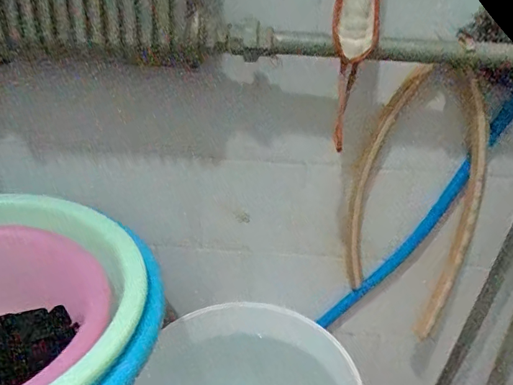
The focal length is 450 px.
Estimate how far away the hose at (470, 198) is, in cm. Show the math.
Edges: (480, 90), (414, 331)
Physical size ≈ 35.0 cm
Apparent size = √((480 − 414)² + (331 − 90)²) = 250 px
Depth = focal length × physical size / apparent size = 450 × 35.0 / 250 = 63.0 cm
